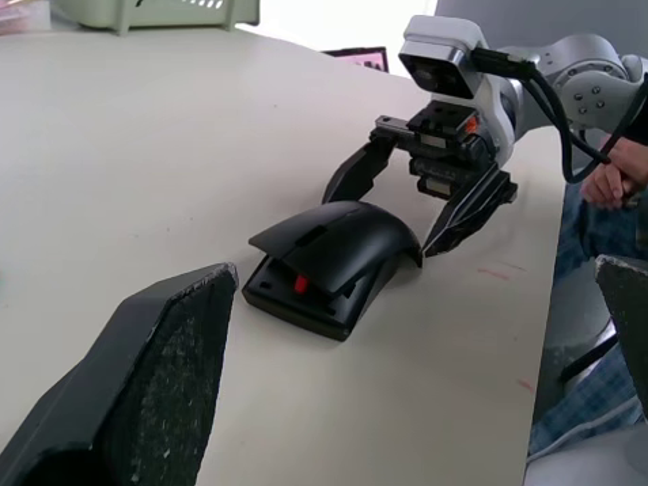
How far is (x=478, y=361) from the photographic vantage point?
0.825ft

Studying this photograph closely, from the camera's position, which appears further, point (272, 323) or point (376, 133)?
point (376, 133)

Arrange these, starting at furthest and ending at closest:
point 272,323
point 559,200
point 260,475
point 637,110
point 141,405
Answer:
point 559,200 → point 637,110 → point 272,323 → point 260,475 → point 141,405

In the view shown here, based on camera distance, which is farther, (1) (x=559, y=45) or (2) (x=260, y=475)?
(1) (x=559, y=45)

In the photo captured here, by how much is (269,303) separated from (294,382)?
1.75 inches

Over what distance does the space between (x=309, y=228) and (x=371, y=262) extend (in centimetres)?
3.6

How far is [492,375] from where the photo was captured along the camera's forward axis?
0.244 metres

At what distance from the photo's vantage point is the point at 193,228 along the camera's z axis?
31.0 cm

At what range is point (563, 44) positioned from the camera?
36.3 cm

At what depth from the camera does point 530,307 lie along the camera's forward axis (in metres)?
0.300

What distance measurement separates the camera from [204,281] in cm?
8.8

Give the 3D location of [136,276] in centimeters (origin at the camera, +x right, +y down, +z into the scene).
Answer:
(-8.9, 1.6, 26.3)

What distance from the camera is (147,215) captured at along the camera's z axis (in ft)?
1.031

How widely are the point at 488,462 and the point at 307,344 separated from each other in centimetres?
9.0

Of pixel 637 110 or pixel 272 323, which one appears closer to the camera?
pixel 272 323

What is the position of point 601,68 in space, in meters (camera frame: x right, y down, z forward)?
(0.190, -0.119, 0.342)

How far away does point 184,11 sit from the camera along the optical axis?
0.759 meters

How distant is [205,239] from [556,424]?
0.794 m

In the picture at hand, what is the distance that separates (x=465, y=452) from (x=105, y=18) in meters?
0.673

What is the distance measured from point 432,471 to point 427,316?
96 mm

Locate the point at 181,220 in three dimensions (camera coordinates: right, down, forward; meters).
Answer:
(-0.082, -0.013, 0.315)

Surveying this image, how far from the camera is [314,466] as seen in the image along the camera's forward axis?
18.7 cm

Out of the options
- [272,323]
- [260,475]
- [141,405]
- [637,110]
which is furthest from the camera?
[637,110]
